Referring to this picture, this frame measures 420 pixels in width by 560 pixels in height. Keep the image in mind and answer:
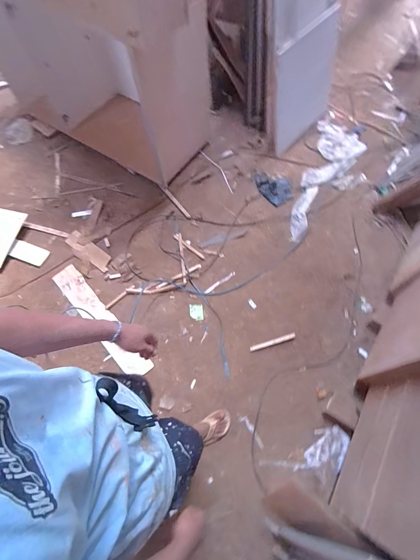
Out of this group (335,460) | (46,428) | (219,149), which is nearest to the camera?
(46,428)

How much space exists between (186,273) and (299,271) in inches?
28.59

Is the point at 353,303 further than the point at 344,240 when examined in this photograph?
No

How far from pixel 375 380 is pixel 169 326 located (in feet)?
3.508

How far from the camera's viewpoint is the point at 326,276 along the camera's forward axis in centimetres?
172.7

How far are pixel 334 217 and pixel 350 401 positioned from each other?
1.185 m

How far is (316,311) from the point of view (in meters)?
1.626

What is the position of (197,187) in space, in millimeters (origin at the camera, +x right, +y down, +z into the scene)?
(-89, -649, 2073)

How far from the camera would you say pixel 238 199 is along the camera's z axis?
1.998m

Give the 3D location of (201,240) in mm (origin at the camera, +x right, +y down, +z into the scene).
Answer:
(-55, -250, 1856)

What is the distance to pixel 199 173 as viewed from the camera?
2123 mm

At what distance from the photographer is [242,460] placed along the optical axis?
1212 mm

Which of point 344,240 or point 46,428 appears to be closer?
point 46,428

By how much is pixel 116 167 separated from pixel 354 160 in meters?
1.852

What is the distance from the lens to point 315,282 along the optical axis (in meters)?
1.717

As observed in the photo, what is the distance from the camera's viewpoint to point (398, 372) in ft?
3.392

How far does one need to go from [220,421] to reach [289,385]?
0.419 meters

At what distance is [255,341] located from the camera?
4.843 ft

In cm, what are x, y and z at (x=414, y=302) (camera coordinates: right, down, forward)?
(89.6, 10.6, 116.0)

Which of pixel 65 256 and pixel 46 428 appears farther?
pixel 65 256

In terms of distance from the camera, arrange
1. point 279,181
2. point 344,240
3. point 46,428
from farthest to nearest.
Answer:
1. point 279,181
2. point 344,240
3. point 46,428

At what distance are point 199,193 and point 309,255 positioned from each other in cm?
90.1

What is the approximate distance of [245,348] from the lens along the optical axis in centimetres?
146.5
